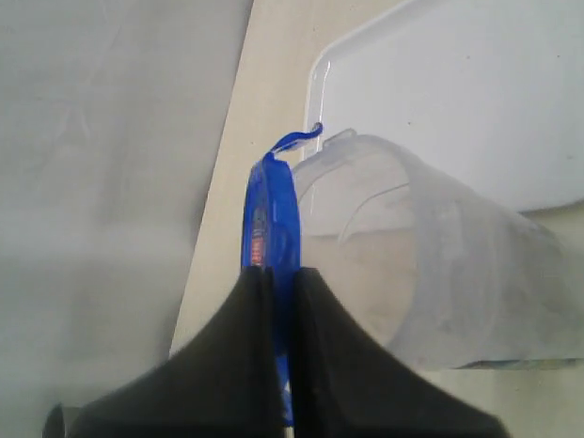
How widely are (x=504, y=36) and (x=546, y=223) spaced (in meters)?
0.13

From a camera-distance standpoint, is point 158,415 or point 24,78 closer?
point 158,415

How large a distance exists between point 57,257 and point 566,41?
50.2 cm

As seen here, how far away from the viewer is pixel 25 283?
493 mm

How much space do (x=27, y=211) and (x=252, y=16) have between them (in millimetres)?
377

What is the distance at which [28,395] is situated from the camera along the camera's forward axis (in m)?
0.50

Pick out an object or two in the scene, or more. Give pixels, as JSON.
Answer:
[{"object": "clear container", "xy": [440, 268]}, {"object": "blue lid", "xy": [272, 196]}]

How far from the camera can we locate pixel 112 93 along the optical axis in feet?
1.74

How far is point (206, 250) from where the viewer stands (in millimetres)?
584

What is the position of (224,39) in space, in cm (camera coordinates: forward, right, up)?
(61.5, -9.1, 24.1)

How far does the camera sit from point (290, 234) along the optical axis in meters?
0.13

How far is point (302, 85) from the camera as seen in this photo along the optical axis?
0.49 meters

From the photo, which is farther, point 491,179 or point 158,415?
point 491,179

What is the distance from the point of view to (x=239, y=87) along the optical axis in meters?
0.61

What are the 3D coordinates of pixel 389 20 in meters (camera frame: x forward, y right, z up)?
(0.393, 0.084, 0.170)

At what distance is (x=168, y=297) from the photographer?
0.59 m

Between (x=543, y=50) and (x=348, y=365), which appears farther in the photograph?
(x=543, y=50)

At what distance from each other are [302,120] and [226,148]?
16.2 centimetres
